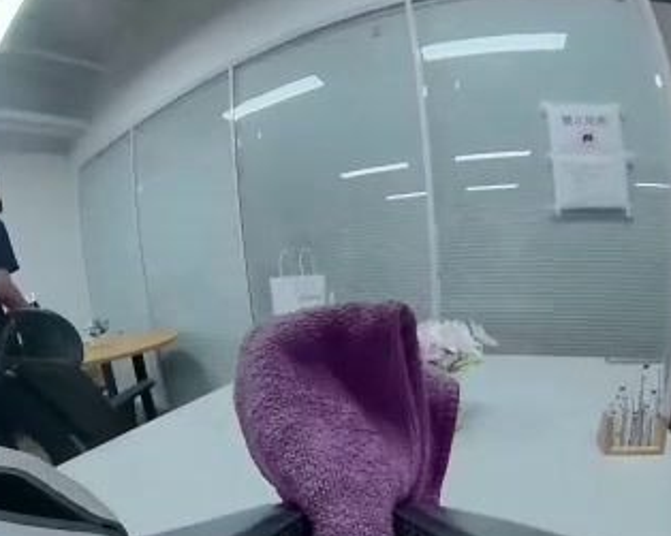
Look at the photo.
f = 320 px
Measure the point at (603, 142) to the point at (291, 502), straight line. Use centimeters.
166.2
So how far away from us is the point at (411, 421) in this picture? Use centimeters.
10.4
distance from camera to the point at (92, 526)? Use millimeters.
103
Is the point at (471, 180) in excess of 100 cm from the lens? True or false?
true
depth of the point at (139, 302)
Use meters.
2.541
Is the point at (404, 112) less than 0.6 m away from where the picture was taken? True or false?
false
